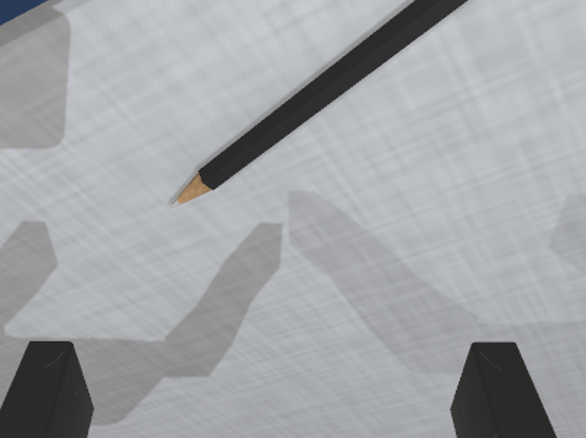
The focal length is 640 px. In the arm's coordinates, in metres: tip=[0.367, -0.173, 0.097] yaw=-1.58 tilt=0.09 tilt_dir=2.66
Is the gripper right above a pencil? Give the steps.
Pencil: pixel (368, 55)
Spot straight below the gripper: (284, 84)
Offset right in the image ≈ 0.023 m
Offset up in the image ≈ 0.016 m
Image right, in the arm's axes = (cos(yaw), sin(yaw)) = (cos(-1.58), sin(-1.58)) = (-0.009, -1.000)
Image up, in the arm's axes = (-sin(yaw), cos(yaw)) = (1.000, -0.009)
Move = offset right · image right + offset up · image up = 0.023 · (-0.009, -1.000) + 0.016 · (1.000, -0.009) = (0.016, -0.023) m
Goal = tip + move = (0.367, -0.173) + (0.016, -0.023) = (0.383, -0.196) m
Distance to move = √(0.016² + (-0.023)²) = 0.028 m
Lined up (within 0.02 m)? 0.028 ≥ 0.02, so no
